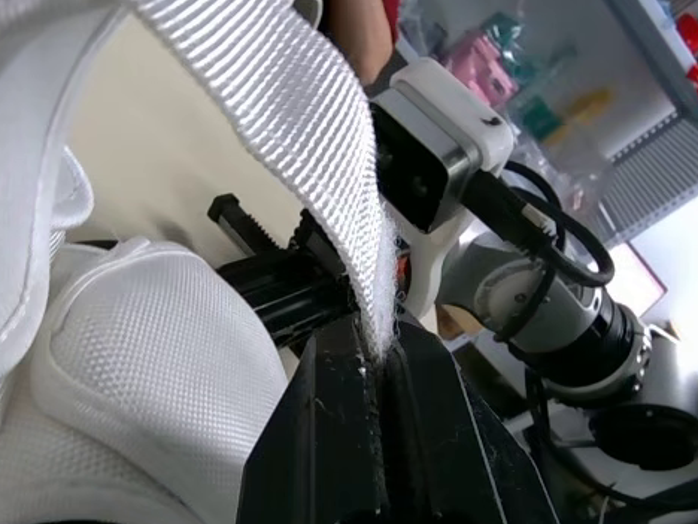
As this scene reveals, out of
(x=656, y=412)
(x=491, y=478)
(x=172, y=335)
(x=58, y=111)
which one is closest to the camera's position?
(x=491, y=478)

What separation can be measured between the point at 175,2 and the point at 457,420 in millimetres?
55

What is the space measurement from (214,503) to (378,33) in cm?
102.9

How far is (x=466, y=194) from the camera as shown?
0.700 feet

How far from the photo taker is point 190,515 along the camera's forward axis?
107mm

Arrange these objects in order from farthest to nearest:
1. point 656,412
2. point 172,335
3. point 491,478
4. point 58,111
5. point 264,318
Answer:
point 656,412 > point 264,318 > point 172,335 > point 58,111 > point 491,478

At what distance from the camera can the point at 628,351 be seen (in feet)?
1.084

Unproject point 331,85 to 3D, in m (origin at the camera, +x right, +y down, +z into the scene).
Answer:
(-0.002, -0.022, 0.075)

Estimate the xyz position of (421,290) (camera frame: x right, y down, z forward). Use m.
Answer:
(0.030, 0.012, 0.248)

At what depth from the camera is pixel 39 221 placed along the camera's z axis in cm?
9.6

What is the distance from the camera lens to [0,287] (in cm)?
9.1

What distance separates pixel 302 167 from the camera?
0.070 metres

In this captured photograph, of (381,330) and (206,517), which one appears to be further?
(206,517)

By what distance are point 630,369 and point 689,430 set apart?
2.17 inches

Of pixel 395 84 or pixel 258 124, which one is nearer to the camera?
pixel 258 124

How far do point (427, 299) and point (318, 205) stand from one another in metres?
0.185

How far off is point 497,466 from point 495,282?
0.232 meters

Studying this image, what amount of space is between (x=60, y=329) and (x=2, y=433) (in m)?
0.022

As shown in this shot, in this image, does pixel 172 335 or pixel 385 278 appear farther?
pixel 172 335

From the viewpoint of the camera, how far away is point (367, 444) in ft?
0.201

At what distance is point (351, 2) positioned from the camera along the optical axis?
0.995m

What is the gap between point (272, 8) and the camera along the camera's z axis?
72mm

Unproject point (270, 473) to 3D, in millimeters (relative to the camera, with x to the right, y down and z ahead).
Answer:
(-8, 22, 60)
